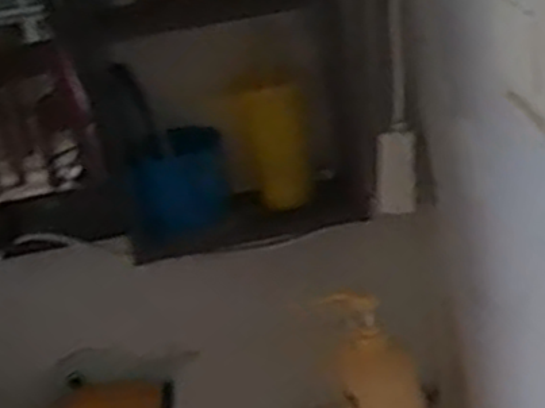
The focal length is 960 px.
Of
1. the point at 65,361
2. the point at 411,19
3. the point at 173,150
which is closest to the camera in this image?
the point at 411,19

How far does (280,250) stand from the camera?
1.044 meters

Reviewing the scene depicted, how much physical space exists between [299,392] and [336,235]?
0.222 metres

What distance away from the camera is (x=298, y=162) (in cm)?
100.6

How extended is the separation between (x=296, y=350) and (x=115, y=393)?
0.206 meters

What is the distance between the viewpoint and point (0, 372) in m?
1.086

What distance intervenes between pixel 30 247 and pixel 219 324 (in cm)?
22.0

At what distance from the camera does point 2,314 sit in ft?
3.473

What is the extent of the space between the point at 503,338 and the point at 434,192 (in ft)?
0.579

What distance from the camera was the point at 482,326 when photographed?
1016mm

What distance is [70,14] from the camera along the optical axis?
97.7 cm

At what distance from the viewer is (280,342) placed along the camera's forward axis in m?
1.120

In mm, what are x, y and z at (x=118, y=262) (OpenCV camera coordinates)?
(-157, 61, 1034)

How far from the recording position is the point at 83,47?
0.970 meters

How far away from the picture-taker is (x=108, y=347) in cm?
109.2

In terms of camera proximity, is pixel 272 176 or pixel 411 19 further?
pixel 272 176

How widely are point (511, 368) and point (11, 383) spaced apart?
541 mm

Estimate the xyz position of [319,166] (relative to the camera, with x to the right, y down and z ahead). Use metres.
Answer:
(0.051, -0.039, 1.022)

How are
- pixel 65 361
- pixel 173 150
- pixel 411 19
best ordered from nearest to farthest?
pixel 411 19
pixel 173 150
pixel 65 361

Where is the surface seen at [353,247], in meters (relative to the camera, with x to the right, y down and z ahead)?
(0.088, 0.048, 1.047)

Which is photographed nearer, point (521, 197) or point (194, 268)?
point (521, 197)

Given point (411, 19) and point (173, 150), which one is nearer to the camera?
point (411, 19)

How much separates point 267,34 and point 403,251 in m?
0.277
